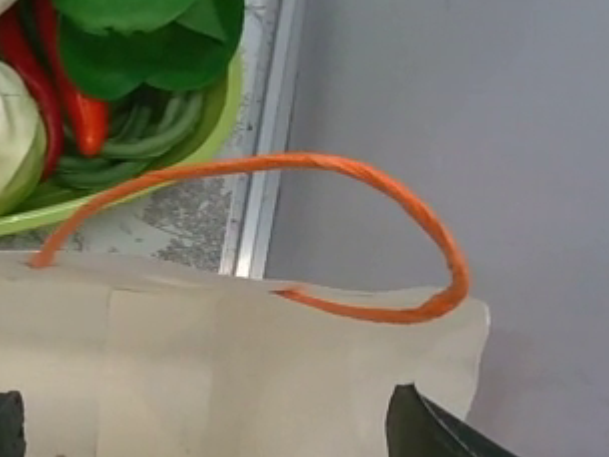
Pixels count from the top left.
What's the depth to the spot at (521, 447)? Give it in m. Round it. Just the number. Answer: 0.30
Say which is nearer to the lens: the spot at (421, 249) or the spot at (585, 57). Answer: spot at (585, 57)
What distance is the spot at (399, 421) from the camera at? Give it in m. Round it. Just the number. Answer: 0.14
